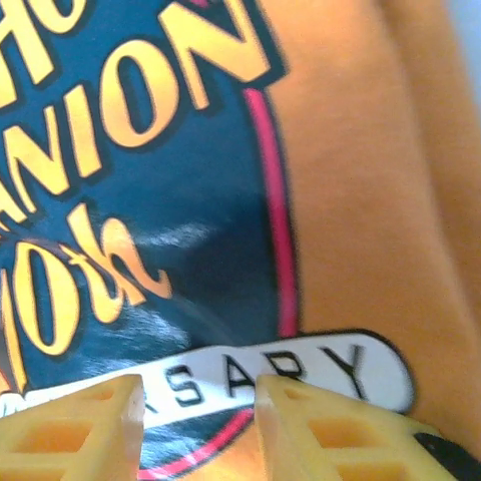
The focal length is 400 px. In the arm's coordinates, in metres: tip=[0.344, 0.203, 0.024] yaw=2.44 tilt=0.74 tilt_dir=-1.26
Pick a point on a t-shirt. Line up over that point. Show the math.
T-shirt: pixel (360, 200)
Where the gripper would land: (208, 389)
Error right in the picture: about 0.034 m
Error up in the picture: about 0.045 m
Picture right, in the arm's axes = (cos(yaw), sin(yaw)) = (cos(2.44), sin(2.44)) = (-0.764, 0.645)
Picture up, in the arm's axes = (-sin(yaw), cos(yaw)) = (-0.645, -0.764)
Move = error right * picture right + error up * picture up = 0.034 * (-0.764, 0.645) + 0.045 * (-0.645, -0.764) = (-0.055, -0.012) m
Target = tip + move = (0.344, 0.203) + (-0.055, -0.012) = (0.289, 0.191) m
Length of the move = sqrt((-0.055)^2 + (-0.012)^2) = 0.056 m
Already lined up (within 0.02 m)? 0.056 >= 0.02, so no
